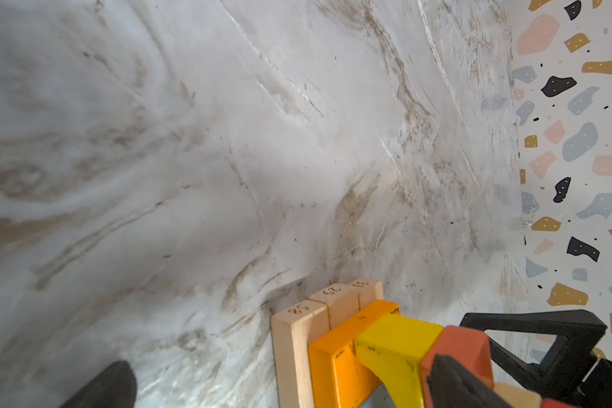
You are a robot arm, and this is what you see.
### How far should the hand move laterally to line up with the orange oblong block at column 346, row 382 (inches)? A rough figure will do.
right 1 in

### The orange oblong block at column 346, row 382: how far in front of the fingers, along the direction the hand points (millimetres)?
22 mm

